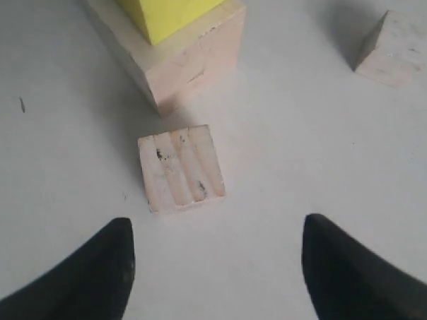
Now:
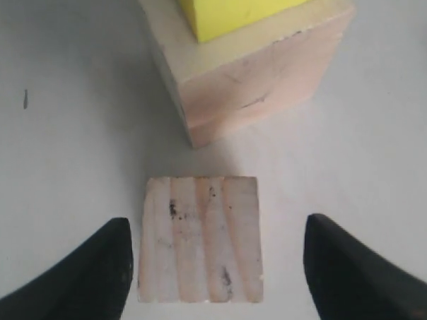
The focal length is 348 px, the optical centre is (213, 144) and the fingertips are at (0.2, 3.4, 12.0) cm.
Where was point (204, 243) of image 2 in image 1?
[183, 170]
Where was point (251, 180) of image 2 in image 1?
[205, 126]
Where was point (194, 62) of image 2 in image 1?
[151, 58]
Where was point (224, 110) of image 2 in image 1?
[177, 86]
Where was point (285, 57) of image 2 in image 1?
[209, 44]
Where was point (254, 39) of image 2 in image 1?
[186, 37]
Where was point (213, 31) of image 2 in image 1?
[160, 36]
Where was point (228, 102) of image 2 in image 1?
[179, 79]
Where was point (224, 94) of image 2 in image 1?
[175, 75]
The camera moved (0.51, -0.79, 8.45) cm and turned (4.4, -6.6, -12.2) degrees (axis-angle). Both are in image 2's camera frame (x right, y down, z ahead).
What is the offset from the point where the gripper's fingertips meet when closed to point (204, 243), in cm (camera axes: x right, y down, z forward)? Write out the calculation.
In image 1: (183, 170)
Lens distortion: small
With the camera's turn undone = (183, 170) rotated by (-4.4, 6.6, 12.2) degrees = (215, 194)
Parallax in y = 194 - 243 = -49 px
Pixels from centre = 194 - 144 = 50 px
Depth = (focal length * move down - pixels from centre * move ahead) / parallax = (348 * (-0.79) - 50 * 8.45) / (-49) = (-274.92 - 422.5) / (-49) = -697.42 / (-49) = 14.2 cm
Right of the camera = (x - centre x) * depth / focal length = (204 - 213) * 14.2 / 348 = -0.4 cm
Down from the camera = (y - centre y) * depth / focal length = (243 - 144) * 14.2 / 348 = 4.0 cm
From the fingertips = (right, down, depth) - fingertips = (-0.4, 4.0, 14.2) - (0.2, 3.4, 12.0) = (-0.6, 0.6, 2.2) cm
Between the fingers? no
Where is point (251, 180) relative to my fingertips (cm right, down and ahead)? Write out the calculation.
In image 1: (205, 126)
Lens distortion: small
With the camera's turn undone = (205, 126) rotated by (-4.4, 6.6, 12.2) degrees = (246, 156)
Parallax in y = 156 - 180 = -24 px
Pixels from centre = 156 - 144 = 12 px
Depth = (focal length * move down - pixels from centre * move ahead) / parallax = (348 * (-0.79) - 12 * 8.45) / (-24) = (-274.92 - 101.4) / (-24) = -376.32 / (-24) = 15.7 cm
Right of the camera = (x - centre x) * depth / focal length = (251 - 213) * 15.7 / 348 = 1.7 cm
Down from the camera = (y - centre y) * depth / focal length = (180 - 144) * 15.7 / 348 = 1.6 cm
From the fingertips = (right, down, depth) - fingertips = (1.7, 1.6, 15.7) - (0.2, 3.4, 12.0) = (1.5, -1.8, 3.7) cm
Between the fingers? no
